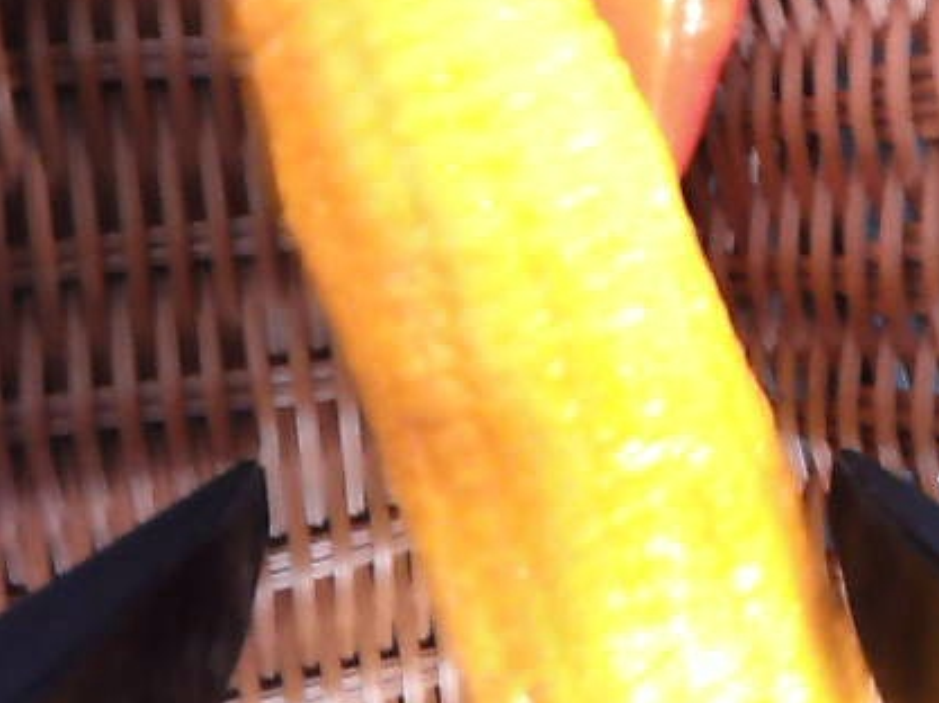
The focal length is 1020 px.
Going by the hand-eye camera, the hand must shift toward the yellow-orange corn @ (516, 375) up.
